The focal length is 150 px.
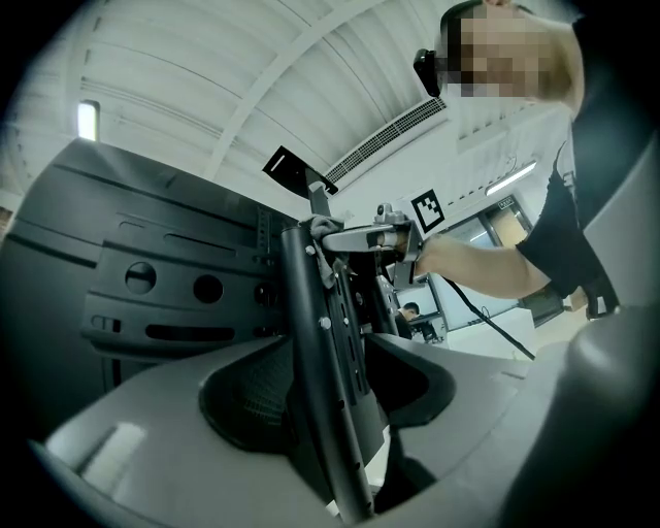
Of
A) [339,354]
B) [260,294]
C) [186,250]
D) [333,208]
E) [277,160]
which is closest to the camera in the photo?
[186,250]

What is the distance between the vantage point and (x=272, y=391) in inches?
2.67

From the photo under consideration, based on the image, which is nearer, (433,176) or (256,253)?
(256,253)

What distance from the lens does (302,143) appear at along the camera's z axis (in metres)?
1.274

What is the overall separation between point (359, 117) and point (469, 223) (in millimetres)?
3449

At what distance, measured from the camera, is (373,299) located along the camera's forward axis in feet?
1.096

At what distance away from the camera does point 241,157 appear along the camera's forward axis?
122.9 cm

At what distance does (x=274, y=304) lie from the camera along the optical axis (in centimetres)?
18.9

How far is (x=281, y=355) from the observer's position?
0.079 meters

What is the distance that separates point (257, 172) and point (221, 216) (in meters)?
1.546

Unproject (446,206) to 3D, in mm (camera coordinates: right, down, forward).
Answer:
(2497, -1163, 2785)

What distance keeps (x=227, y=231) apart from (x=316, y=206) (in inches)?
8.05

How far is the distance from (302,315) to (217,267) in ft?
0.360

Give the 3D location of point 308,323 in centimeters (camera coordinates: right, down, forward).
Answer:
(-2.2, 6.8, 16.2)

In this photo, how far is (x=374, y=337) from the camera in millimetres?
85

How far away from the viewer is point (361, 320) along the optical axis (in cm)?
31.9
